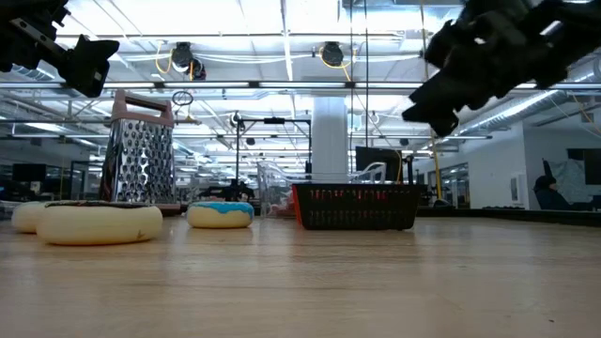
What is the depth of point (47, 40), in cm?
34.1
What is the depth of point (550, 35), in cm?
40.0
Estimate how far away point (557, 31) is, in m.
0.387
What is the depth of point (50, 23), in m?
0.359
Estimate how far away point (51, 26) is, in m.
0.360
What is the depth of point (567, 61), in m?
0.409
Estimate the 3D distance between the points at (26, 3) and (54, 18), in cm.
12.4
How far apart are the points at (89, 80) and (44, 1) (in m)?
0.116
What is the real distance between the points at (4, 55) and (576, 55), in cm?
67.4
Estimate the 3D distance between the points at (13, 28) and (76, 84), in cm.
7.3
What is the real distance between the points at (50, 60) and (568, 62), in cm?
65.0
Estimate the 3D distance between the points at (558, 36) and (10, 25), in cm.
63.6
